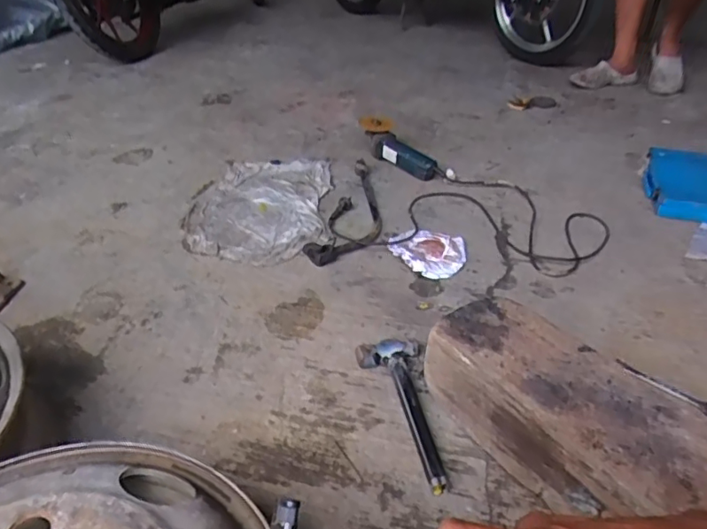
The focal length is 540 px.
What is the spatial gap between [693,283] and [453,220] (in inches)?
21.24

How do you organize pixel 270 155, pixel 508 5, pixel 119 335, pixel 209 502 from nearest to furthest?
pixel 209 502, pixel 119 335, pixel 270 155, pixel 508 5

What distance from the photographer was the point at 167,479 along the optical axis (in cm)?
57.2

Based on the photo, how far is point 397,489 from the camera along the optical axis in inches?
29.38

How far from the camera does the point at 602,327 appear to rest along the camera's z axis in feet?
3.363

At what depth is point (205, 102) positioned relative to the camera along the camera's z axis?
6.986 feet

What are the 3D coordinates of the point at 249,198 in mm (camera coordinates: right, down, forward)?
(-277, -176, 1446)

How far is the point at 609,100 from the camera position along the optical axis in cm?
213.2

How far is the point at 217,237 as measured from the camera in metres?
1.288

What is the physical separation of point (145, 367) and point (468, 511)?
1.920 feet

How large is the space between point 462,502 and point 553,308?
1.578 feet

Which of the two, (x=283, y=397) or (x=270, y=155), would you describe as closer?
(x=283, y=397)

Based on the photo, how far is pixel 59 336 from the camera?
1014mm

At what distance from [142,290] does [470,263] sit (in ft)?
2.307

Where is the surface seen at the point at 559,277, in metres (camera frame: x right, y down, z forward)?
(0.441, 0.027, 1.162)

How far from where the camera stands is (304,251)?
4.013 ft

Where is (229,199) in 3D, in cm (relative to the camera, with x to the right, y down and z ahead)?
(-33.3, -17.4, 145.3)

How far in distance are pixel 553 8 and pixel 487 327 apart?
222.4 centimetres

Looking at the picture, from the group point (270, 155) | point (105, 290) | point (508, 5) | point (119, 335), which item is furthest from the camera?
point (508, 5)

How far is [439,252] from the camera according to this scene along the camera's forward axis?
119.9 centimetres

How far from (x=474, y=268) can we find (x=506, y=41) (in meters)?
1.824

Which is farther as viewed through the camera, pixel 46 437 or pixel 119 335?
pixel 119 335

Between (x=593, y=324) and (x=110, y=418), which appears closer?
(x=110, y=418)
